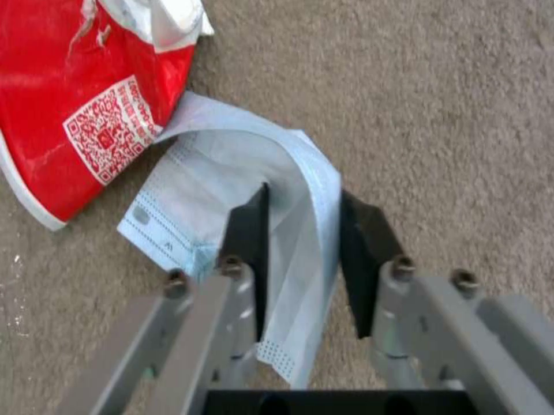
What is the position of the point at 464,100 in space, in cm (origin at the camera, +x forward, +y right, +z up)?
(15.3, 10.2, 4.4)

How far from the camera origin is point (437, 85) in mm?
153

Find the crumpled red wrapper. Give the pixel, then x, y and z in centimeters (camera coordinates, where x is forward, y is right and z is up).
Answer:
[75, 104], at (12.0, -8.8, 3.3)

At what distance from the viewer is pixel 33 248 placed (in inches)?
5.33

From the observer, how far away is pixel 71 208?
12.8 cm

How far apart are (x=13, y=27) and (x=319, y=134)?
5.62 inches

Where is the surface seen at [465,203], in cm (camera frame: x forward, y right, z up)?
(14.9, 10.0, 0.1)

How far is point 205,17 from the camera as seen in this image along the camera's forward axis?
0.461 feet

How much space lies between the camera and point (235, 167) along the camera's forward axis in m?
0.13

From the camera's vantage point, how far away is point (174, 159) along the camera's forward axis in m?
0.14

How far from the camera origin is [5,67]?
4.76 inches

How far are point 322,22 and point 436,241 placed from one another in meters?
0.11

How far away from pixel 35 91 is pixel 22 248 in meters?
0.06

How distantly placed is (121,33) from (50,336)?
0.11 m

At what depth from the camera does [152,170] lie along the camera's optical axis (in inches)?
5.63

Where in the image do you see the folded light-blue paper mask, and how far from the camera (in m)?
(231,191), 0.131 m
